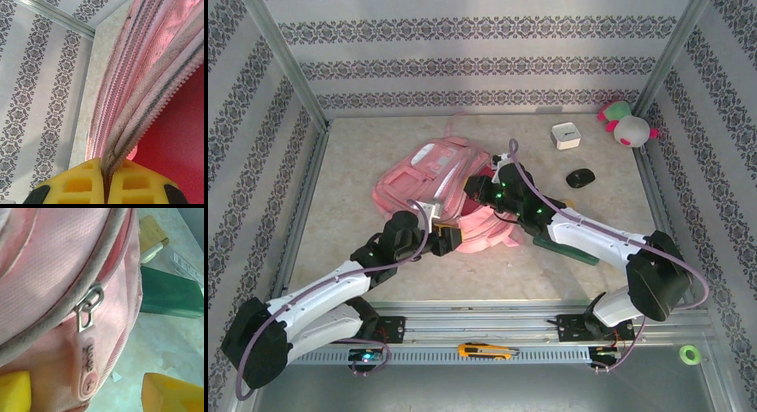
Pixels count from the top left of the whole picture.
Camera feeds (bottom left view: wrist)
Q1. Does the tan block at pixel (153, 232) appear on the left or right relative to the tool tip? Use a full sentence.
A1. Horizontally, the tan block at pixel (153, 232) is offset from the gripper to the right.

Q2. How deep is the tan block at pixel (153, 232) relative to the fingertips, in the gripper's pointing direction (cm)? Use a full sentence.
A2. The tan block at pixel (153, 232) lies ahead of the gripper tips, along the gripper axis, by 32.9 cm.

